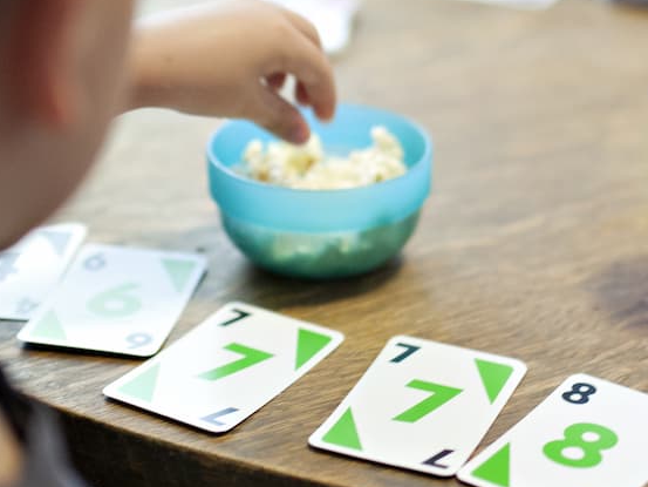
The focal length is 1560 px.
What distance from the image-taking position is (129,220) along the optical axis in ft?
3.50

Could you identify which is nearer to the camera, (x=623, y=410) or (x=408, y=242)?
(x=623, y=410)

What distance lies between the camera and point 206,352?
0.91 m

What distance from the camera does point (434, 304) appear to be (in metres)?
0.97

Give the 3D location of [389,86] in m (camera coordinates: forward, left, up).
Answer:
(1.27, -0.05, 0.13)

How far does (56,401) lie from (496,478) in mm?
243

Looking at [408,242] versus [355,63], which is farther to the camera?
[355,63]

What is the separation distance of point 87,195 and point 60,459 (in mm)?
464

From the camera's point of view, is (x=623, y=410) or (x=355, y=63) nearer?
(x=623, y=410)

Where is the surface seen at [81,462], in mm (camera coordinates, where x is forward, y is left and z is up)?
(865, 134, -120)

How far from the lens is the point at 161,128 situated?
3.92 feet

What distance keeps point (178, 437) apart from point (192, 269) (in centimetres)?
19

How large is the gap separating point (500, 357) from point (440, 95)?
387mm

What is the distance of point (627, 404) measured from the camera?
0.87 meters

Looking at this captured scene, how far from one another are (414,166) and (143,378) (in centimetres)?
24

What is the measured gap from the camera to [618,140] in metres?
1.18

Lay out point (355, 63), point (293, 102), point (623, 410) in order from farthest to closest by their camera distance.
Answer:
point (355, 63) → point (293, 102) → point (623, 410)

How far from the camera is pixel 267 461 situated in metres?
0.81

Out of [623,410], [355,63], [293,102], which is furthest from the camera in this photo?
[355,63]

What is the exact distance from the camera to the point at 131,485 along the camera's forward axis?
2.80 feet

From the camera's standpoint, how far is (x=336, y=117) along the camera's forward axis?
111 centimetres

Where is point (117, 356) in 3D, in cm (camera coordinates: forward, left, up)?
(91, 12, -7)

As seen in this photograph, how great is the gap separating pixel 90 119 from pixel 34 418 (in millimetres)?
149
